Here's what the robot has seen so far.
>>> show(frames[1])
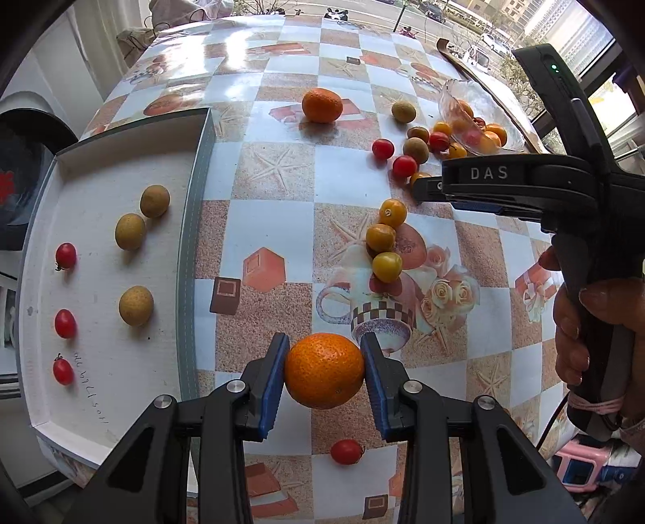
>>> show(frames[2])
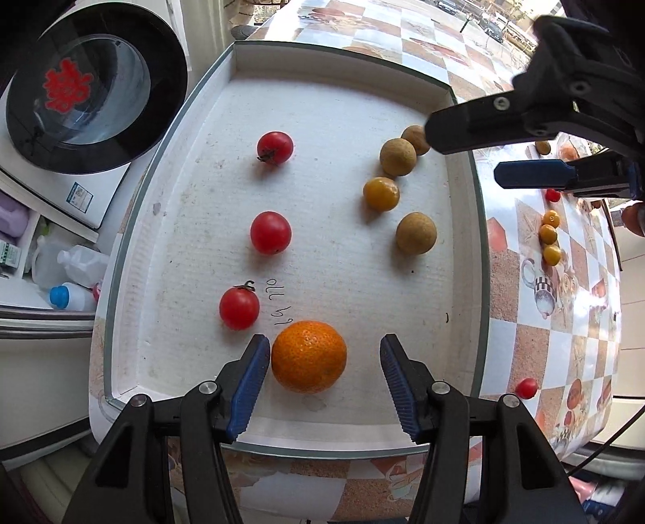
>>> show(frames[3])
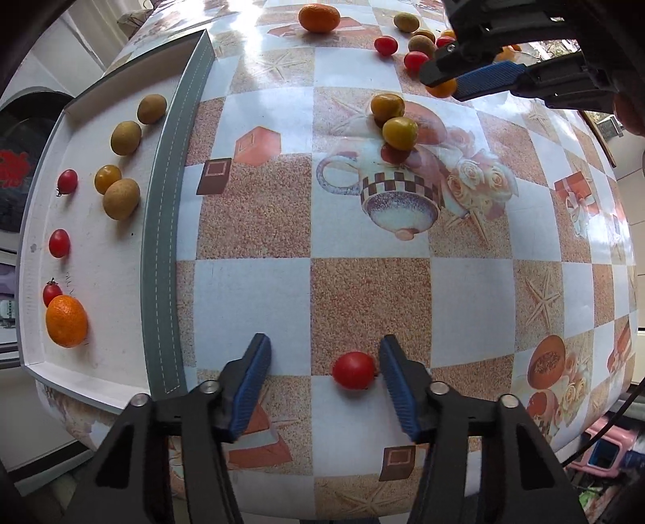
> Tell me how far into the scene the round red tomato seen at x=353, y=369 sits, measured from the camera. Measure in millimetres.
110 mm
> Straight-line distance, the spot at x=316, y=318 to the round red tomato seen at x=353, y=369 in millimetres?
33 mm
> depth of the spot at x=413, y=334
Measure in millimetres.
126 mm
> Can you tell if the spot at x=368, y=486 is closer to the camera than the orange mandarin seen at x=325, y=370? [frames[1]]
No
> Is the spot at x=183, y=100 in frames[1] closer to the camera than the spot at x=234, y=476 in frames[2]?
No
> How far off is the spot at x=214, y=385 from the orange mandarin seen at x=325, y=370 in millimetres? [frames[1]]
98 mm
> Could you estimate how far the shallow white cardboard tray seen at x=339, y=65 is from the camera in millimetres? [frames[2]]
167 mm
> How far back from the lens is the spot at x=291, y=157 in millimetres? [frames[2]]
156 mm
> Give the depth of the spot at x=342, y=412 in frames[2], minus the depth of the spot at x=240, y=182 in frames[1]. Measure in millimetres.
-51 mm
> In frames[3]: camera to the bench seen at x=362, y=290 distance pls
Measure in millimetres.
128 mm
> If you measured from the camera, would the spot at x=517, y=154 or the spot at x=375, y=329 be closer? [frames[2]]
The spot at x=375, y=329
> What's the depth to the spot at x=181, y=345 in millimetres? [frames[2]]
125 mm
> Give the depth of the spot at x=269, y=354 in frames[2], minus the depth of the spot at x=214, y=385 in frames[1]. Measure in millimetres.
-28 mm
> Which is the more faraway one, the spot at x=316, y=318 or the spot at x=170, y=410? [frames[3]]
The spot at x=316, y=318
